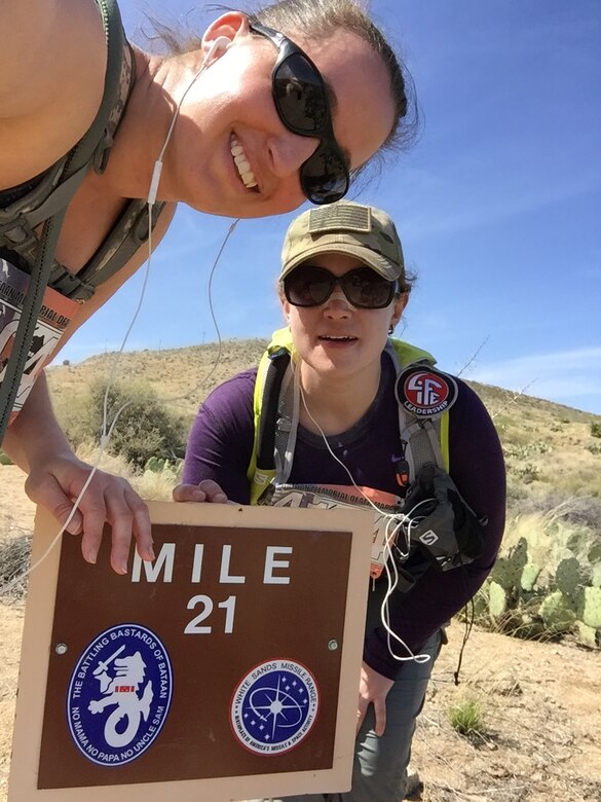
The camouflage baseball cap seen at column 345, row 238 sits 5 feet from the camera.
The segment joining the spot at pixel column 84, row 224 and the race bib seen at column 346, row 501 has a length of 2 feet.
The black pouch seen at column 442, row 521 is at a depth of 5 feet.
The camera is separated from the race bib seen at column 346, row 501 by 5 feet.
